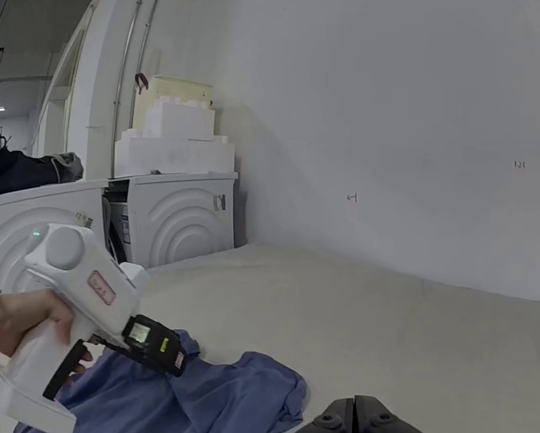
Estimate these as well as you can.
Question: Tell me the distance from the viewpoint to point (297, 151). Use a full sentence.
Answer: From the viewpoint of this photo, point (297, 151) is 137.0 centimetres away.

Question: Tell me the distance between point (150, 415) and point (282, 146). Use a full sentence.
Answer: Measured point to point, point (150, 415) and point (282, 146) are 126.8 centimetres apart.

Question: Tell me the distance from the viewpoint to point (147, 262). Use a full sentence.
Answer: Measured from the camera, point (147, 262) is 114.1 centimetres away.

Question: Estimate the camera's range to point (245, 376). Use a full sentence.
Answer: Along the camera's viewing axis, point (245, 376) is 38.6 centimetres out.

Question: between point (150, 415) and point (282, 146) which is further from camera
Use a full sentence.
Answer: Comparing point (282, 146) and point (150, 415), the more distant object is point (282, 146).

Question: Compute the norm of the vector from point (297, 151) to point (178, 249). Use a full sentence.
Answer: In the real scene, point (297, 151) and point (178, 249) are separated by 68.3 centimetres, point to point.

